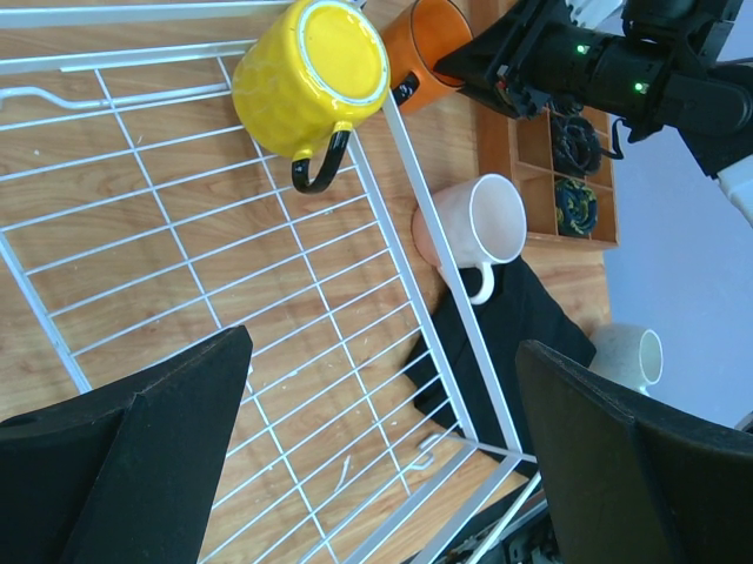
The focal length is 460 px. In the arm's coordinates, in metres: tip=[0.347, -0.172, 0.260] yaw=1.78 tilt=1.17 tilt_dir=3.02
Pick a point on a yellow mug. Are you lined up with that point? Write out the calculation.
Yellow mug: at (312, 76)
Where the gripper would land if lowered straight down: (182, 352)
Gap right in the picture ≈ 0.025 m
Gap up in the picture ≈ 0.165 m
Picture right, in the arm's axes = (cos(yaw), sin(yaw)) = (cos(1.78), sin(1.78)) = (-0.208, 0.978)
Picture up, in the arm's axes = (-sin(yaw), cos(yaw)) = (-0.978, -0.208)
Move = gap right × picture right + gap up × picture up = 0.025 × (-0.208, 0.978) + 0.165 × (-0.978, -0.208) = (-0.167, -0.010) m
New position = tip + move = (0.347, -0.172) + (-0.167, -0.010) = (0.180, -0.182) m
Length of the move = √((-0.167)² + (-0.010)²) = 0.167 m
Lined up (within 0.02 m)? 0.167 ≥ 0.02, so no
